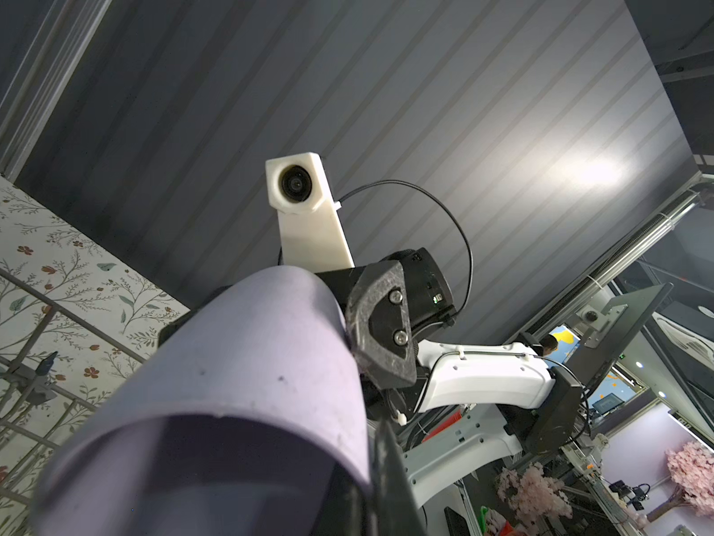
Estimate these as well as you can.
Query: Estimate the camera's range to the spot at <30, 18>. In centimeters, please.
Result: about 44.5 centimeters
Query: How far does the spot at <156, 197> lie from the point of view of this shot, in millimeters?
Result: about 584 millimeters
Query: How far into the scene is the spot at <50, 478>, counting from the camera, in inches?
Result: about 2.5 inches
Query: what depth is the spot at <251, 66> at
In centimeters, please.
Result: about 51.6 centimeters
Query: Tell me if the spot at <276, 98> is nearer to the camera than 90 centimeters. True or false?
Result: true
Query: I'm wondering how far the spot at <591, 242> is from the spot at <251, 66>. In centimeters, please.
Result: about 77.6 centimeters
